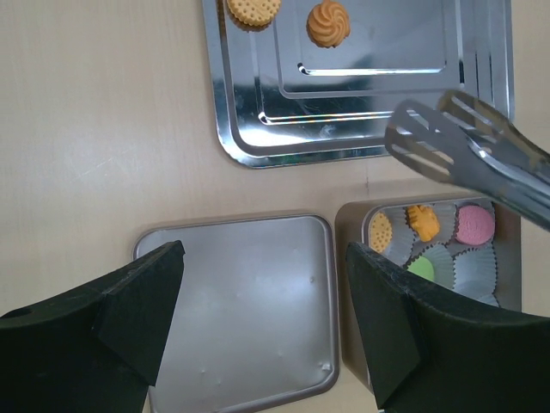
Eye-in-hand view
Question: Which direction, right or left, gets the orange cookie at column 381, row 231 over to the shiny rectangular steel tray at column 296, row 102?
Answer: Left

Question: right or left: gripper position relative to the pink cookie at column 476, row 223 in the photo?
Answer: Left

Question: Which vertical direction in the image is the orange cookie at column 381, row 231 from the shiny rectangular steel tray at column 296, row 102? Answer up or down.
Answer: Down

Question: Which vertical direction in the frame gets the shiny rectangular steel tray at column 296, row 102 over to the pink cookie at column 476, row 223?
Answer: Down

